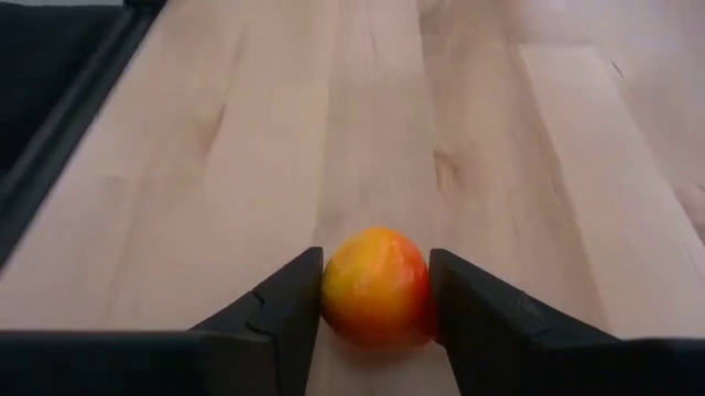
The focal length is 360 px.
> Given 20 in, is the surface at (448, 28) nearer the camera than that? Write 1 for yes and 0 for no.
1
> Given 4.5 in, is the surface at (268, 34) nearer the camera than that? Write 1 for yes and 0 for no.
0
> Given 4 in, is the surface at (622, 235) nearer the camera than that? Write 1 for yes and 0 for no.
0
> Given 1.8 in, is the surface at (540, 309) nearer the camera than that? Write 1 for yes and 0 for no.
0
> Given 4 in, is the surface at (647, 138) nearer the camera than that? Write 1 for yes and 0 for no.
0
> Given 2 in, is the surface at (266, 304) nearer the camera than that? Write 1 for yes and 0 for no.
0
